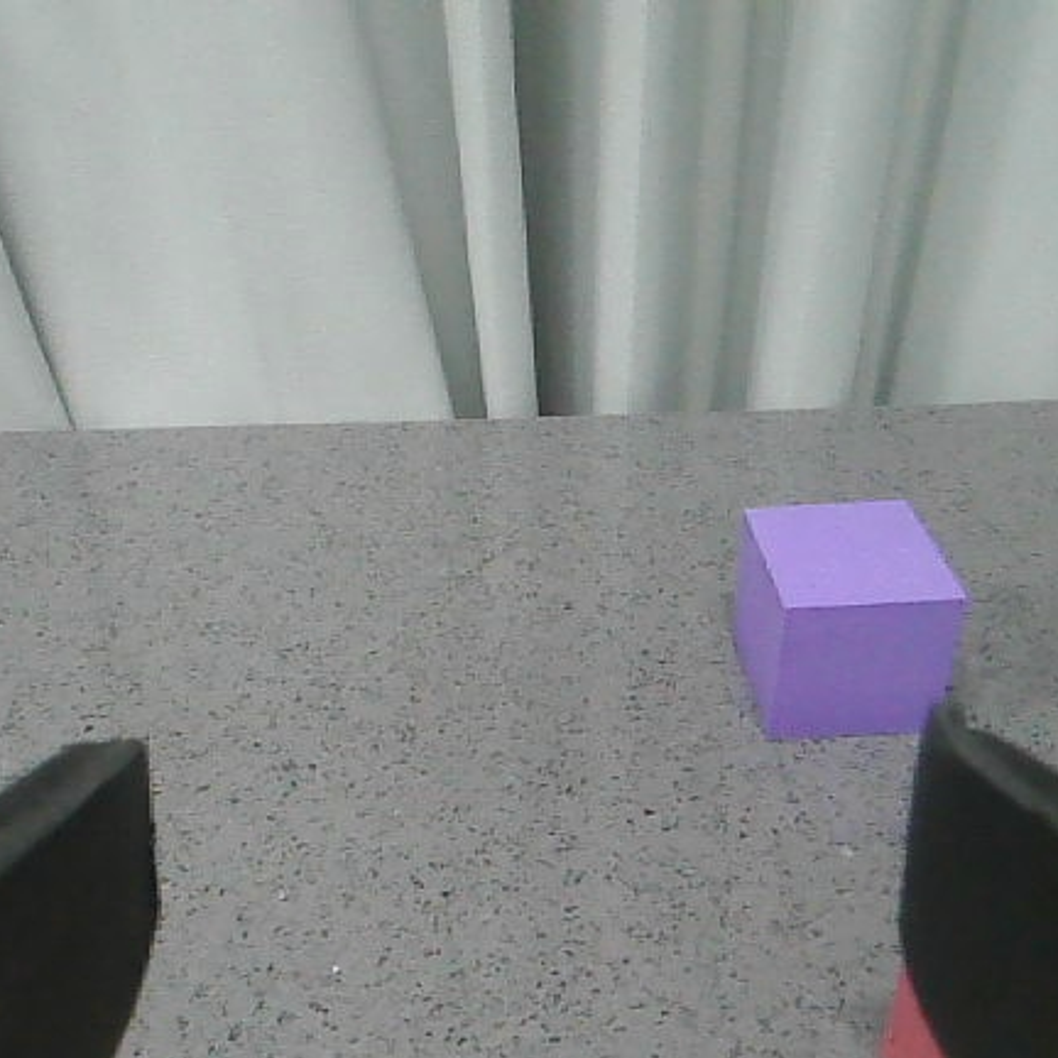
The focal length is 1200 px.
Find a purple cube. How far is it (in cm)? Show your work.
Location: (851, 606)
Endpoints: (845, 502), (856, 732)
Apparent size = sqrt((856 - 845)^2 + (732 - 502)^2) = 230 px
Physical size: about 8.2 cm
Depth = focal length * physical size / apparent size = 1200 * 8.2 / 230 = 42.8 cm
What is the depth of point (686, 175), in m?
0.592
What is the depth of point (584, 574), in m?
0.510
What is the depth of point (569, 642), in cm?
47.2
